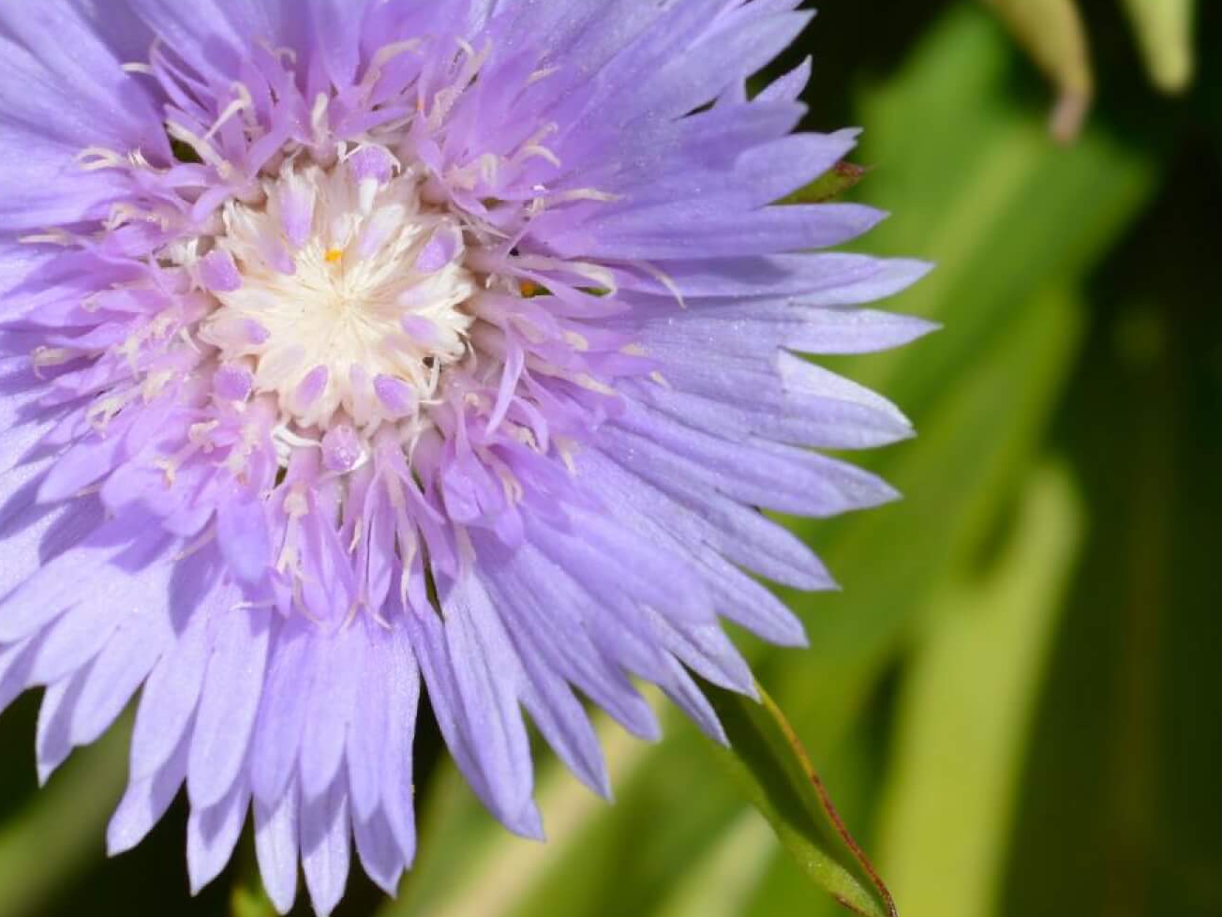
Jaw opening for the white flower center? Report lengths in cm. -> 1.6
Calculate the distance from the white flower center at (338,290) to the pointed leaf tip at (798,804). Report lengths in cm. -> 4.4
